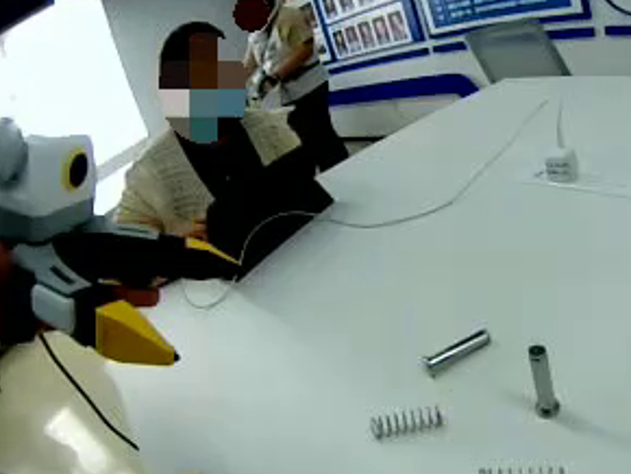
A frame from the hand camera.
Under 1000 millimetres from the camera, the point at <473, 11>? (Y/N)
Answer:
N
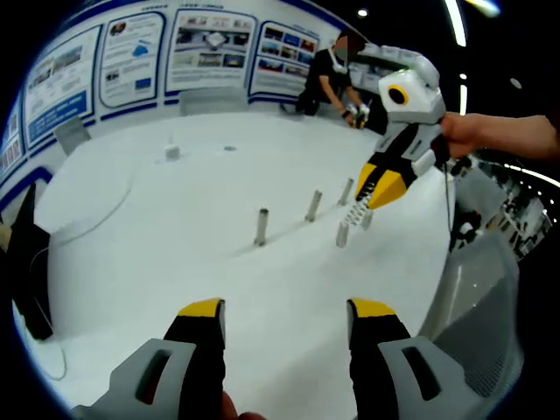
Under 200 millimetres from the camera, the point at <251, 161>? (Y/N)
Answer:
N
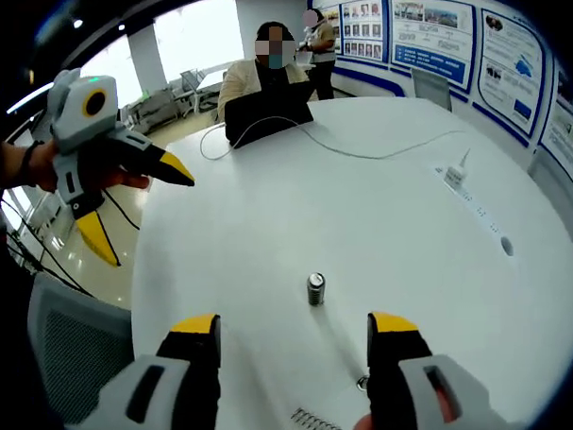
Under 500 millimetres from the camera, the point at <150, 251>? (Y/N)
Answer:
Y
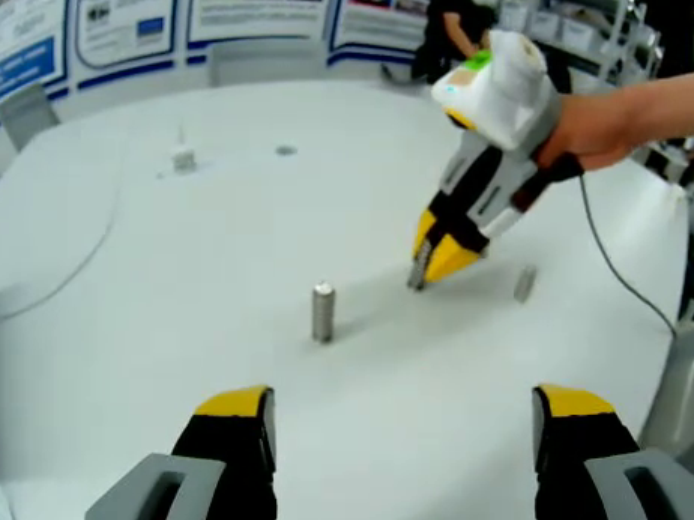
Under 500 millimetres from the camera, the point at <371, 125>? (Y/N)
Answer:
N
